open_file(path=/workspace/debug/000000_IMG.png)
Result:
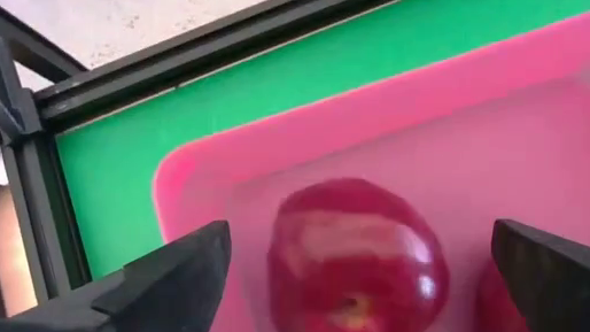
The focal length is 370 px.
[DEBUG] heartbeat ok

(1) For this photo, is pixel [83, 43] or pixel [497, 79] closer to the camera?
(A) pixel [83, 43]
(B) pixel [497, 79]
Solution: B
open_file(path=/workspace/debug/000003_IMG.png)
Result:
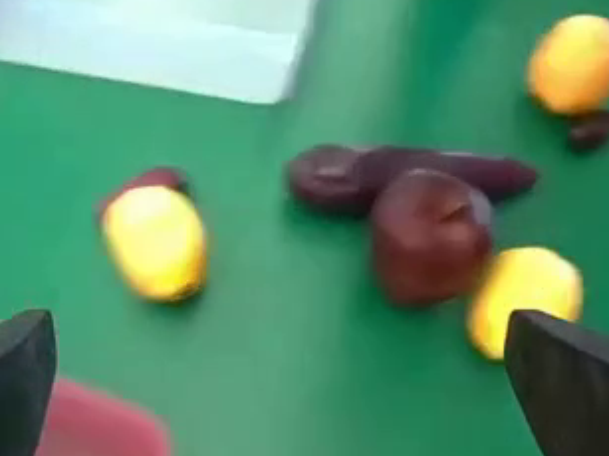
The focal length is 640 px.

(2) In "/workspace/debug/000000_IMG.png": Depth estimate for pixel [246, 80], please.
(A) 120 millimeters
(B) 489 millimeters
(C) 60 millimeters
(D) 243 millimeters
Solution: D
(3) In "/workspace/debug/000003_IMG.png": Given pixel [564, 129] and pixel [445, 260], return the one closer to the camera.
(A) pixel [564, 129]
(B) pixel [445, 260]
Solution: B
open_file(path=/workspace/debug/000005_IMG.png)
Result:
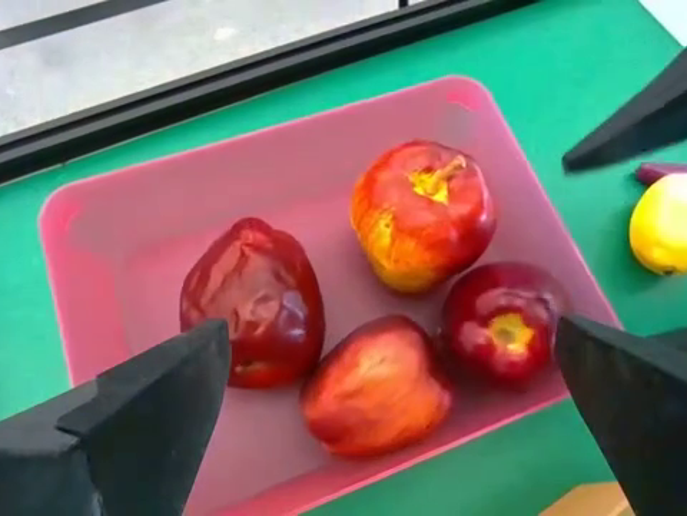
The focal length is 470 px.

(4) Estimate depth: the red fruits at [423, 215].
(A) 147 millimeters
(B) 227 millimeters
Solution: B
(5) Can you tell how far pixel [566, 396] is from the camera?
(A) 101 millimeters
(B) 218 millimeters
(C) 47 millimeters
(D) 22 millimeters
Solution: B
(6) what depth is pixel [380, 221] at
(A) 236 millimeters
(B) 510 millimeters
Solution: A
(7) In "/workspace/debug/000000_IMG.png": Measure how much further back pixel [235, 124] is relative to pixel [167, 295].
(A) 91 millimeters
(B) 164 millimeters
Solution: B
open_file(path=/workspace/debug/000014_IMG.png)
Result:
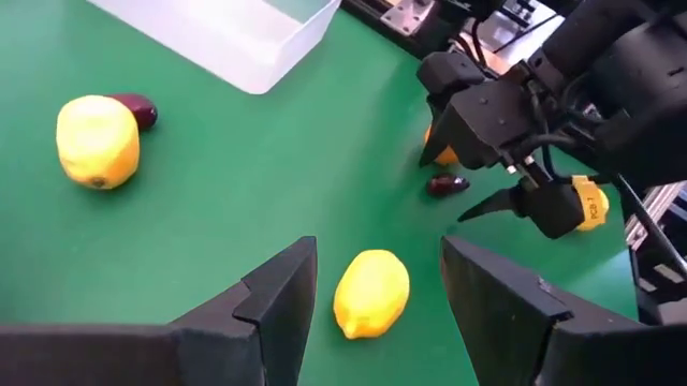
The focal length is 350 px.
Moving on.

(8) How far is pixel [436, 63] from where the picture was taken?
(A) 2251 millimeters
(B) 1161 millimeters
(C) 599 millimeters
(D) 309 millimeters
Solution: D
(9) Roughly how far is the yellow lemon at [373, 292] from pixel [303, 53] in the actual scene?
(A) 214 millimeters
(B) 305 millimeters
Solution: B
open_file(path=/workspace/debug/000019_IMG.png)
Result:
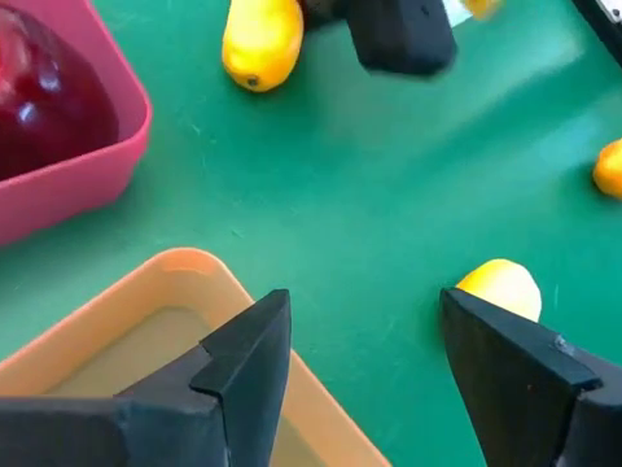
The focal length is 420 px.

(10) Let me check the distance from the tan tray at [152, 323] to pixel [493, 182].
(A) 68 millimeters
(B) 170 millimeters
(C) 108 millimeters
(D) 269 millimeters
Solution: D
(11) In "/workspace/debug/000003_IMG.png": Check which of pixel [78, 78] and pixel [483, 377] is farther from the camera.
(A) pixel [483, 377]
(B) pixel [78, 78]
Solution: B
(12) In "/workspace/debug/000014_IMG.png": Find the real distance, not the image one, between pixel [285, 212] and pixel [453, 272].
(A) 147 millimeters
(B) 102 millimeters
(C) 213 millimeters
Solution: C
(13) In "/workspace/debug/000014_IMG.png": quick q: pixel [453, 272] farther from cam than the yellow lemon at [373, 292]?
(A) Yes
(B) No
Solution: B
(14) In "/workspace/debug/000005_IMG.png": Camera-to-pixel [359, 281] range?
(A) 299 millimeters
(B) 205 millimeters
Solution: A
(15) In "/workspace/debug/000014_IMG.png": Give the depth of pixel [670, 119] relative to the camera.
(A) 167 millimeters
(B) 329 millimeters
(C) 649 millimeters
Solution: A
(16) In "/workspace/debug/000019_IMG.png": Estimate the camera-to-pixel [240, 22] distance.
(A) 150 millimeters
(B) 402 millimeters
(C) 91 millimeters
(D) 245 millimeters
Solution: D
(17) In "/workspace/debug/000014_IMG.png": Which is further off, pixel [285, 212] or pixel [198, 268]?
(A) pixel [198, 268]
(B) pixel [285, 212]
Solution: B
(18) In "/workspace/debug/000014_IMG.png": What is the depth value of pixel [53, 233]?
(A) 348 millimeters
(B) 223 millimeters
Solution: B
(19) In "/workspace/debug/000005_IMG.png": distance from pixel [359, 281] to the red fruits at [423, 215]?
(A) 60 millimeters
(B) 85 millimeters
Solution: B
